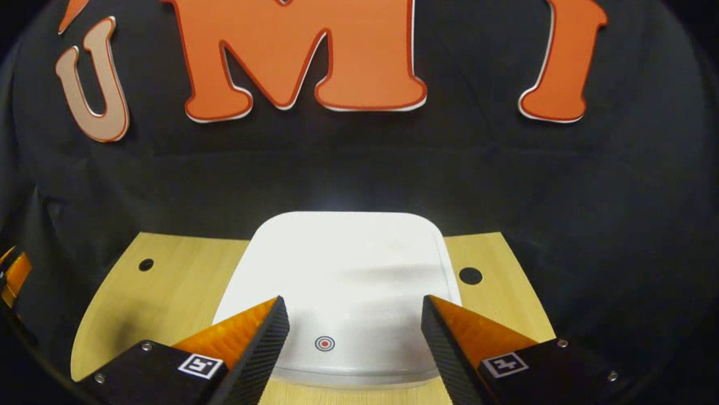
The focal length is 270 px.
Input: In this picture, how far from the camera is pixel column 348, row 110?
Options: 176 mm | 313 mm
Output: 313 mm
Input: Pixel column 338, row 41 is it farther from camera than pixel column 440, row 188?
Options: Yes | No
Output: No
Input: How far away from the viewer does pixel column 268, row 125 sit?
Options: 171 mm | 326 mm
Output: 326 mm
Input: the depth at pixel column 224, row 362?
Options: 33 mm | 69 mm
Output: 69 mm
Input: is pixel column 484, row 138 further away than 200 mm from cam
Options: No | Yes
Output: Yes
